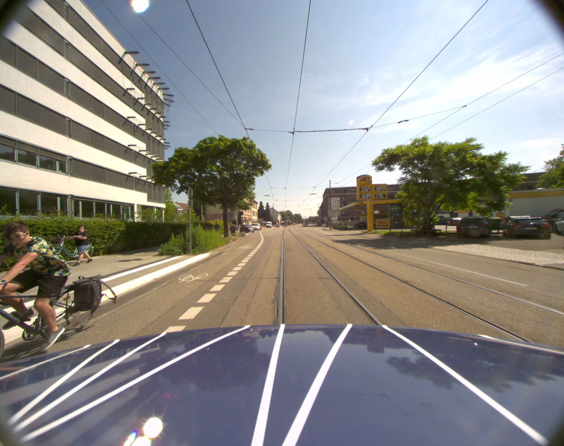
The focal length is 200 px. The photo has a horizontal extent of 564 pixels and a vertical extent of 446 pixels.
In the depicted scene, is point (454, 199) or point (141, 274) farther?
point (454, 199)

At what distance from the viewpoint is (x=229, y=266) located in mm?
8181

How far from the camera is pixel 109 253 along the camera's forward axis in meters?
10.3

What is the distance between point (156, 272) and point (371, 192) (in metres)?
27.1

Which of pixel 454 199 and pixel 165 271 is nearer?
pixel 165 271

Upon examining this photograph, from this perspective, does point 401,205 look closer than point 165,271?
No

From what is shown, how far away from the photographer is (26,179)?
13.1 metres

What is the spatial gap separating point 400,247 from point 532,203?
2419cm

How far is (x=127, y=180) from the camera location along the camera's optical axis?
2161 centimetres

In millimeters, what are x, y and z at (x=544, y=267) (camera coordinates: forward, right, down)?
(6710, 8852, 1428)

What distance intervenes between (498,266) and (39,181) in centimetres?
2595

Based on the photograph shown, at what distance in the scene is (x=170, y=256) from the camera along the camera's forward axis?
974cm

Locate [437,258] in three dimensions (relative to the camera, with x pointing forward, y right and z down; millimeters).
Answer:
(8686, 6749, 1453)

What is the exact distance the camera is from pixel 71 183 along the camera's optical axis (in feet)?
52.2

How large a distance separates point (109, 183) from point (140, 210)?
570cm

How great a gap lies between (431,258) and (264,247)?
31.2 ft

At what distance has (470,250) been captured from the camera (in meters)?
10.7

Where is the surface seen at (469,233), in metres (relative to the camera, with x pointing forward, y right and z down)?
(14.83, 13.97, 0.58)

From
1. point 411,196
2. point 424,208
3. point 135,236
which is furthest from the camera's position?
point 424,208

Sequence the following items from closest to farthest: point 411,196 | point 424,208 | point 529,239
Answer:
point 529,239
point 411,196
point 424,208

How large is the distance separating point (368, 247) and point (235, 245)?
10154 millimetres

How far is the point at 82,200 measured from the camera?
54.8 feet

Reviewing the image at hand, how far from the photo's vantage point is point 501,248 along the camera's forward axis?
35.2 feet
